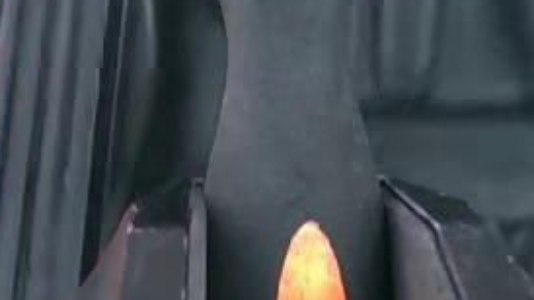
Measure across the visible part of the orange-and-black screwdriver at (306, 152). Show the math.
True size ≈ 1.7 cm
Edges: (213, 152), (369, 153)
Apparent size = √((369 − 213)² + (153 − 152)²) = 156 px
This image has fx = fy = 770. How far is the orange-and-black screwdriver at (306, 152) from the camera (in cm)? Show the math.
Distance from the camera = focal length × true size / apparent size = 770 × 1.7 / 156 = 8.4 cm
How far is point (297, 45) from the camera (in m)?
0.083
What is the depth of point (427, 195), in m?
0.086
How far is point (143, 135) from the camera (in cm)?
13.1
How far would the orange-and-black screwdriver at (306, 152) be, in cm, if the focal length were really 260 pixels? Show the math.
Distance from the camera = focal length × true size / apparent size = 260 × 1.7 / 156 = 2.8 cm
